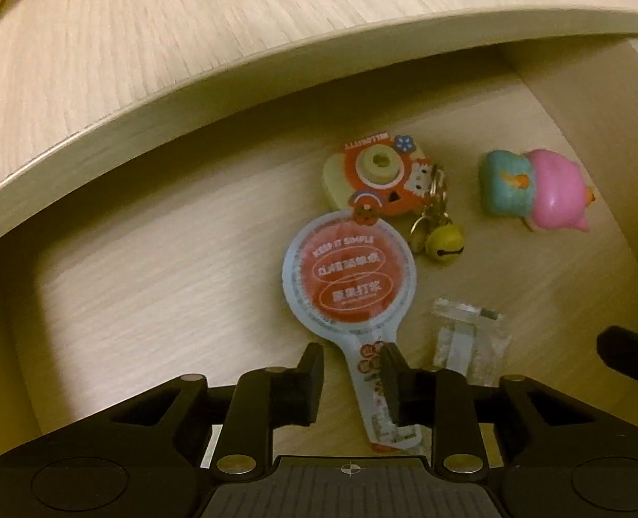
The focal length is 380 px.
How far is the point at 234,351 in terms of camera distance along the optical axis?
0.614 ft

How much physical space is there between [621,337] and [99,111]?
207 mm

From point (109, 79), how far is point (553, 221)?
22.8 centimetres

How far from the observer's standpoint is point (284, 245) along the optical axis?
0.20m

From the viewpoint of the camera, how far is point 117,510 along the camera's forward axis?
4.5 centimetres

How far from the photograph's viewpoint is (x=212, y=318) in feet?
0.63

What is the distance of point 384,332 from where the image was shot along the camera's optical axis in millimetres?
162

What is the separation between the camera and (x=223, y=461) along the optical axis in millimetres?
62

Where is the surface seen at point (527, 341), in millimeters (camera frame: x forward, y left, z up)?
(195, -119, -48)

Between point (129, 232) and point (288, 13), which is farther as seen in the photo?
point (129, 232)

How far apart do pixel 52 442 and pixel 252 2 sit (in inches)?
4.82

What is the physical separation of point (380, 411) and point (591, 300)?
0.537ft

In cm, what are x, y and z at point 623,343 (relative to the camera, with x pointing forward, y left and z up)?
(12.5, -13.1, -3.7)

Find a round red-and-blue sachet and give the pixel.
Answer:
[351, 280]

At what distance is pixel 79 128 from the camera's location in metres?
0.08

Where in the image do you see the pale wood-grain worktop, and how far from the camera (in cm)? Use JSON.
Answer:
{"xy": [245, 13], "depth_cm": 9.3}

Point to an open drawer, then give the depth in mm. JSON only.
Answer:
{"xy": [153, 291], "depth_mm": 195}

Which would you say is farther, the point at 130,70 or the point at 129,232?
the point at 129,232

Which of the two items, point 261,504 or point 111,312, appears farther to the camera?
point 111,312

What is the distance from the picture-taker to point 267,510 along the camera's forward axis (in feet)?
0.16
